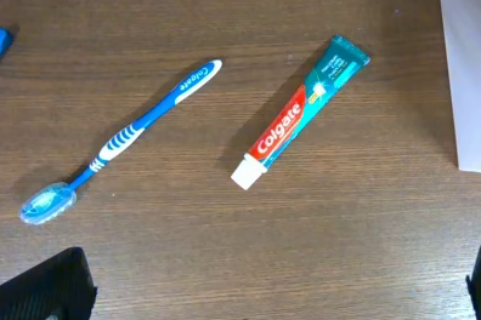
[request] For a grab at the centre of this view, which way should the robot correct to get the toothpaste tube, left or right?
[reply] Right.
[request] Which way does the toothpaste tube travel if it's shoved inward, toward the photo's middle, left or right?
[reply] Left.
